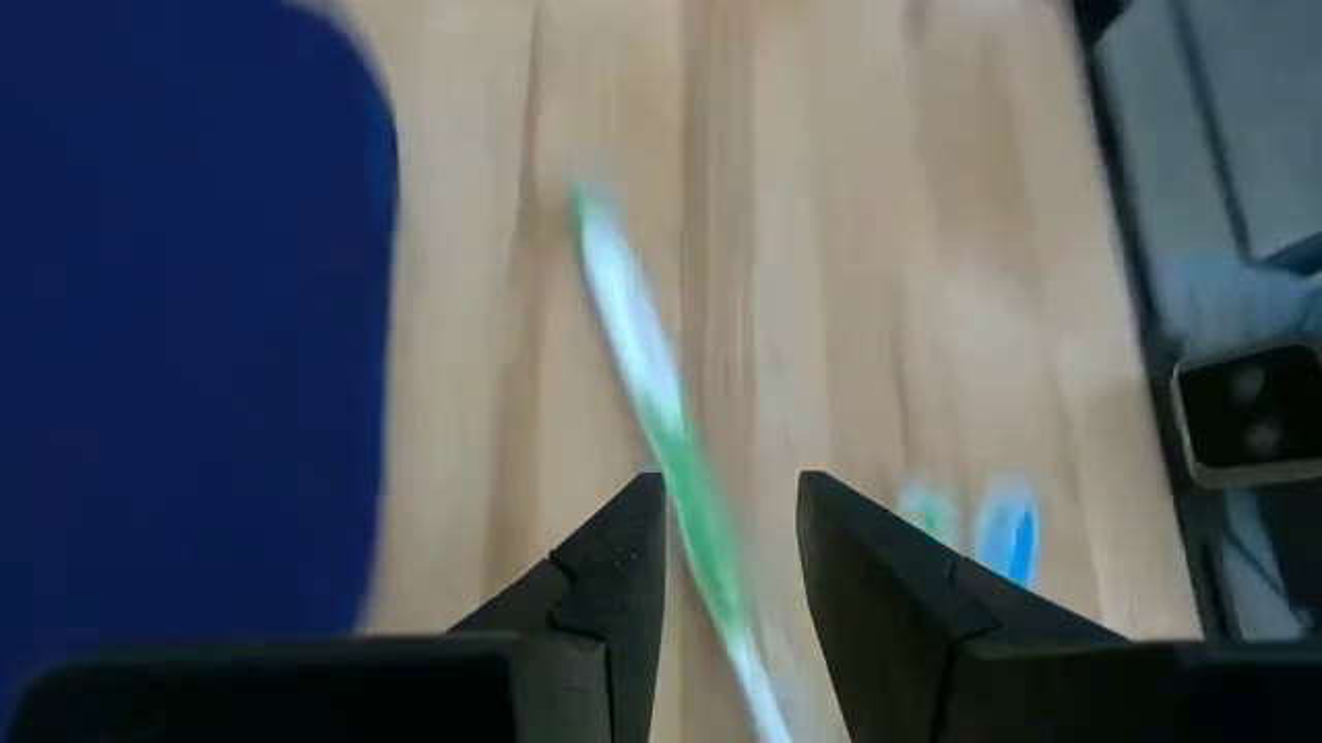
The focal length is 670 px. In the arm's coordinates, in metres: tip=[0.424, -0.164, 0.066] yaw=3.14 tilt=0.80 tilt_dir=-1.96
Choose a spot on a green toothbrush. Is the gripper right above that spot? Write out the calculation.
Green toothbrush: pixel (659, 403)
Going straight down, the gripper lands at: (618, 544)
Gap right in the picture ~ 0.008 m
Gap up in the picture ~ 0.035 m
Picture right, in the arm's axes = (cos(yaw), sin(yaw)) = (cos(3.14), sin(3.14)) = (-1.000, 0.002)
Picture up, in the arm's axes = (-sin(yaw), cos(yaw)) = (-0.002, -1.000)
Move = gap right * picture right + gap up * picture up = 0.008 * (-1.000, 0.002) + 0.035 * (-0.002, -1.000) = (-0.008, -0.035) m
Goal = tip + move = (0.424, -0.164) + (-0.008, -0.035) = (0.416, -0.199) m
Length of the move = sqrt((-0.008)**2 + (-0.035)**2) = 0.036 m
Lined up (within 0.02 m)? 0.036 >= 0.02, so no
